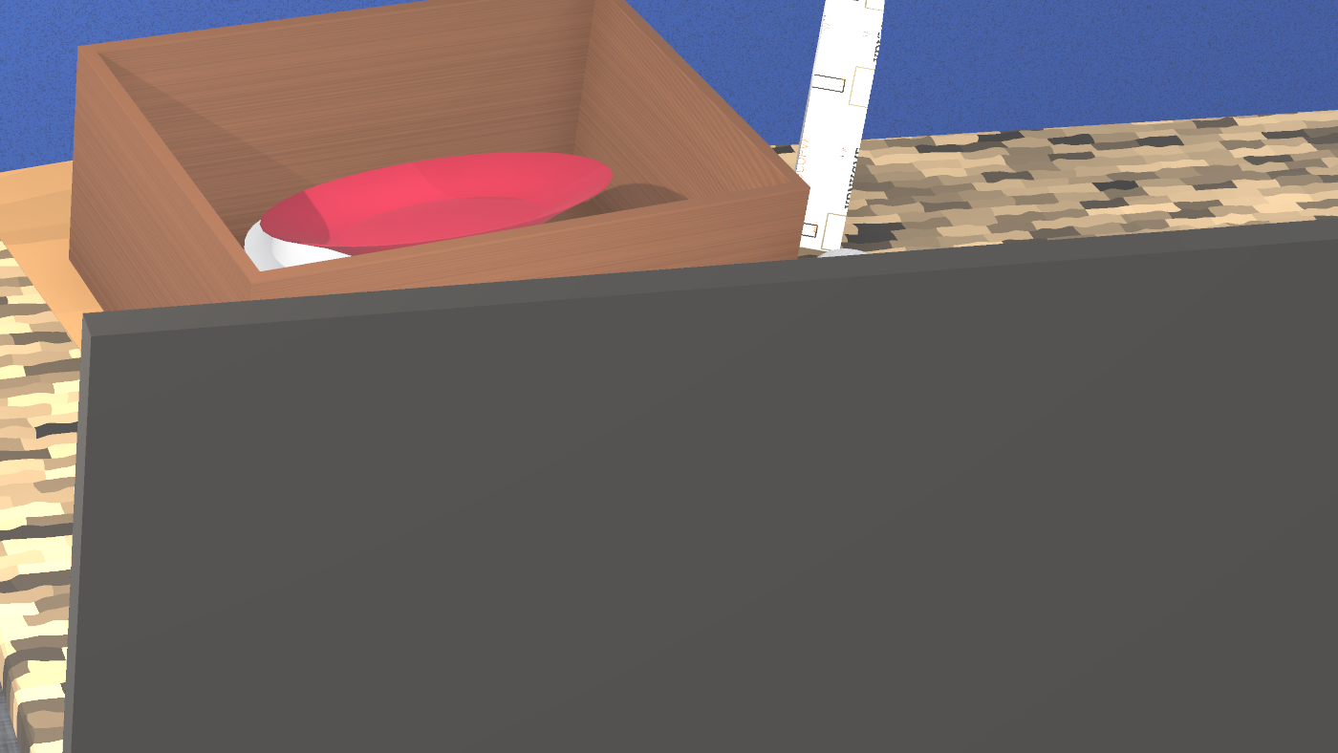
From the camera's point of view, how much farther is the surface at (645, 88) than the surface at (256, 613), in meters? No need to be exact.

0.7 m

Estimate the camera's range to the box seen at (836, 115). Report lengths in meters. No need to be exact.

2.4 m

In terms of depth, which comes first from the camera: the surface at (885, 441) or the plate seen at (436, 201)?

the surface at (885, 441)

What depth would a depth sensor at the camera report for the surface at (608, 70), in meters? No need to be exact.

2.4 m

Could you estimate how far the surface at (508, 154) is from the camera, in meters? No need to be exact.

2.4 m

